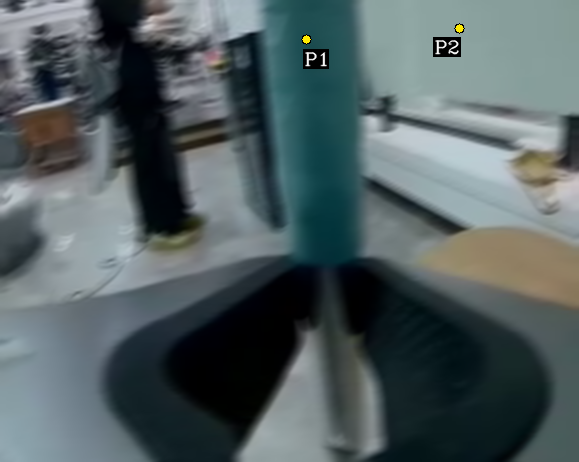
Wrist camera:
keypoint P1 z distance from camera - 4.8 centimetres.
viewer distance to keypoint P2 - 107.3 centimetres.
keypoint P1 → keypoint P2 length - 150.7 centimetres.
